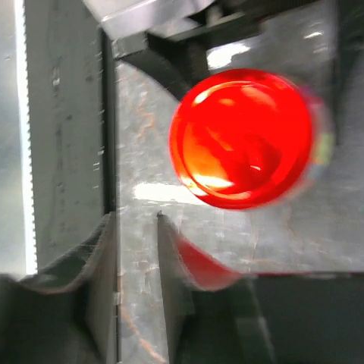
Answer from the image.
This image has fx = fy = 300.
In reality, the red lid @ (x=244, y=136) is 62 mm wide.
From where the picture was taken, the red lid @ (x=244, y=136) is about 126 mm away.
